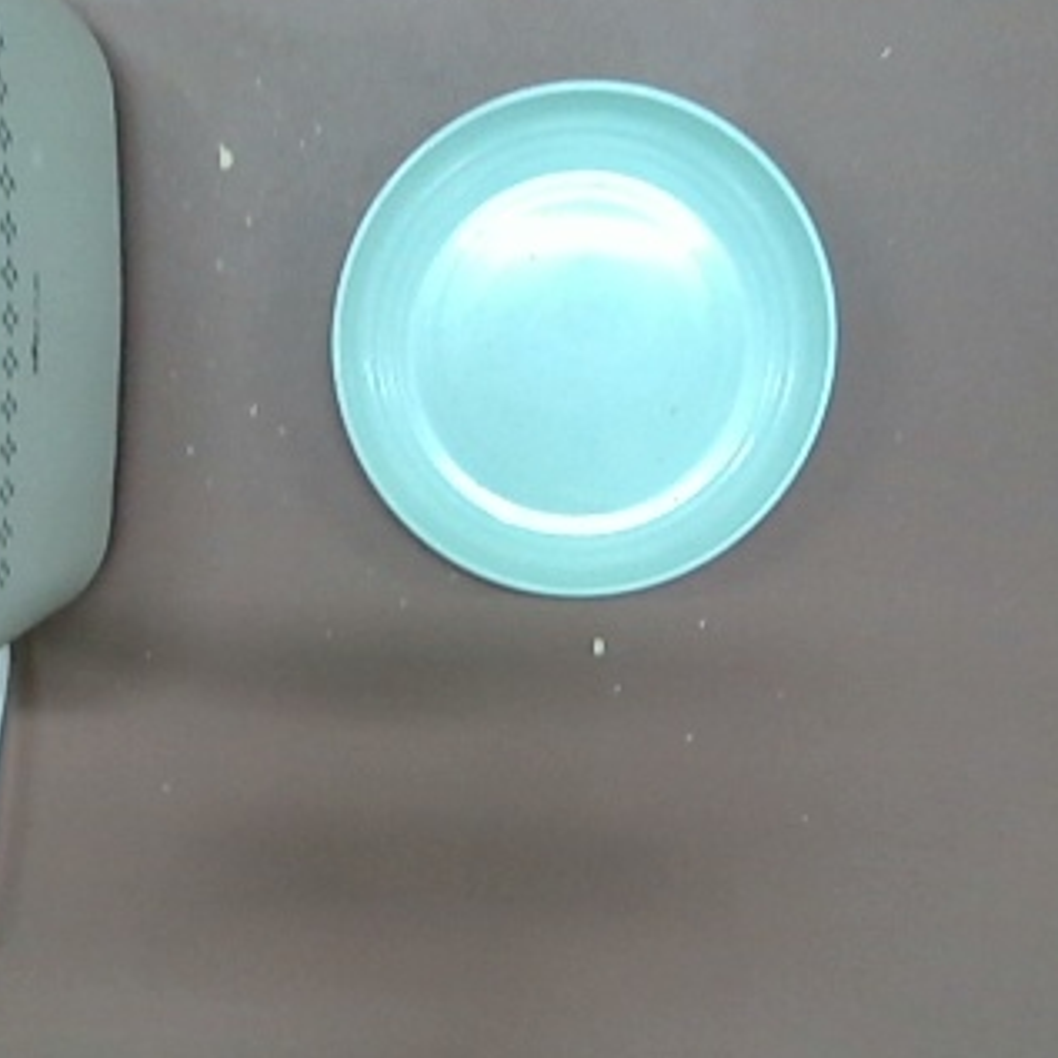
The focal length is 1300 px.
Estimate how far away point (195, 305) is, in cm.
53.1
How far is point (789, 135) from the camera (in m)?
0.512
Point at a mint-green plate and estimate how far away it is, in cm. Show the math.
Pixel: (585, 295)
Edge pixels: (585, 85), (585, 595)
Size in pixels = 595 - 85 = 510 px
Physical size: about 19.9 cm
Depth = focal length * physical size / size in pixels = 1300 * 19.9 / 510 = 50.7 cm
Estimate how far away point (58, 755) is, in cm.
57.9
